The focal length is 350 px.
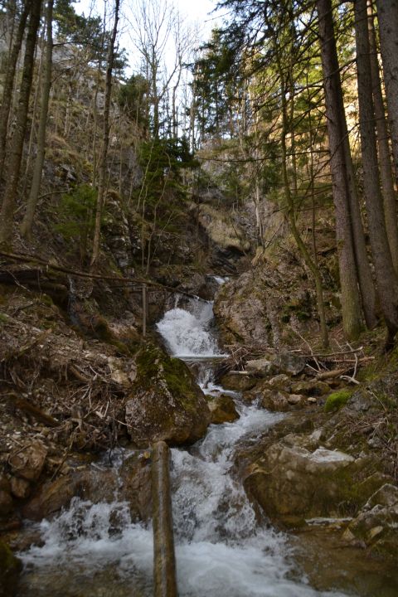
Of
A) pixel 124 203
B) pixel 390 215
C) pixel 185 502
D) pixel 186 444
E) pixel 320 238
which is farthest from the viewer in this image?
pixel 124 203

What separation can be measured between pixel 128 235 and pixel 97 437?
16.4 metres

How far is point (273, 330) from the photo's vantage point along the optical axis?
1345cm

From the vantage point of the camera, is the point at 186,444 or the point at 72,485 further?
the point at 186,444

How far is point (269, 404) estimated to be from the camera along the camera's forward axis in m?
7.62

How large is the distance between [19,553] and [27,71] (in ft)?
29.7

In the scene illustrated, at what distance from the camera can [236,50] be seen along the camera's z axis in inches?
270

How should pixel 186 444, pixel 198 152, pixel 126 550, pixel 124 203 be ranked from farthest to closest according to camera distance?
pixel 198 152 → pixel 124 203 → pixel 186 444 → pixel 126 550

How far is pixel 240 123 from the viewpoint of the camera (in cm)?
2264

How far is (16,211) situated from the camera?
39.2ft

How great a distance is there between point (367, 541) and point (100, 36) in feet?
73.5

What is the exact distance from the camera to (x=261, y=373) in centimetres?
952

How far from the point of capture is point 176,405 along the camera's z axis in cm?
552

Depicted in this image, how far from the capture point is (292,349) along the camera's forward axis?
438 inches

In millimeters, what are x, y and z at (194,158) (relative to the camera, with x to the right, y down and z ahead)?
(-311, -9533, 24016)

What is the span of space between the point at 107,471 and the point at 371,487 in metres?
3.09

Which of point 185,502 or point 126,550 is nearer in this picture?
point 126,550

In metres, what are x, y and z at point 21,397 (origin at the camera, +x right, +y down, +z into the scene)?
(-2.44, 1.36, 4.84)

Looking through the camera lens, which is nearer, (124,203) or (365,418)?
(365,418)

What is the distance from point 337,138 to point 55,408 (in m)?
8.60

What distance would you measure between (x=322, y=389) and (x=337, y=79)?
741 centimetres

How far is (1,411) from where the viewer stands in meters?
4.66

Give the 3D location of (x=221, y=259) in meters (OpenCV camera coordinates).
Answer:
(1.72, -2.97, 26.58)
